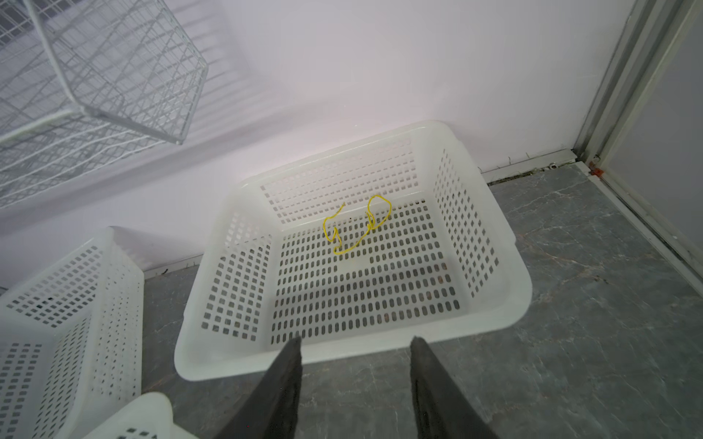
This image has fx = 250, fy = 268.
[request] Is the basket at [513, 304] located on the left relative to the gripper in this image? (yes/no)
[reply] No.
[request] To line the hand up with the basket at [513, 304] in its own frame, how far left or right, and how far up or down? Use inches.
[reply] Right 4.9 in and down 2.3 in.
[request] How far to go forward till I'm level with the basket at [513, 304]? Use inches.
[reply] Roughly 3.0 in.
